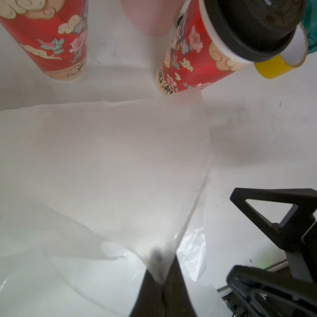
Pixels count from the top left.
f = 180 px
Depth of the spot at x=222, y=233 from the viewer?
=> ~31.9 centimeters
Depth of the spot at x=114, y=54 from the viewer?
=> ~25.9 centimeters
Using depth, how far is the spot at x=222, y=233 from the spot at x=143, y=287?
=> ~29.0 centimeters
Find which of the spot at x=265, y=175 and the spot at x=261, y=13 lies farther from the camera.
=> the spot at x=265, y=175
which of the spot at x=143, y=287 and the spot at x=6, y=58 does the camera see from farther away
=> the spot at x=6, y=58
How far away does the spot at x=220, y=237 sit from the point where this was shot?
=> ~31.7 centimeters
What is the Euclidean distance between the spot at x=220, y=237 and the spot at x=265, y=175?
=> ~15.0 centimeters
